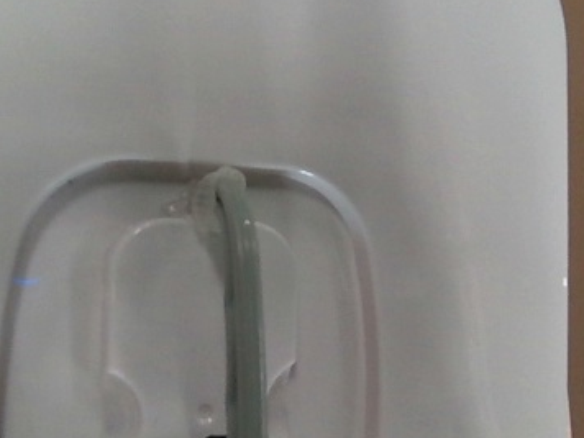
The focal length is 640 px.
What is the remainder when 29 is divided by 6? The remainder is 5.
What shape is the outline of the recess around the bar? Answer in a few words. Like a rectangle with rounded corners.
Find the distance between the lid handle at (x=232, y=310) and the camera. approximately 11.8 cm
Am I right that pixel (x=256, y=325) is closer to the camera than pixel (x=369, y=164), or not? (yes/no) yes
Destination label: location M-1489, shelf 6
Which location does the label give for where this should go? The label gives location M-1489.
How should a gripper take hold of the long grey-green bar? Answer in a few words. Pinch it across its narrow width.
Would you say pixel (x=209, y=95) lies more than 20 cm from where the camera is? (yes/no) no
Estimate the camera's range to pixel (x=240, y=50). approximately 15.8 cm
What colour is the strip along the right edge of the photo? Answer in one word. Brown
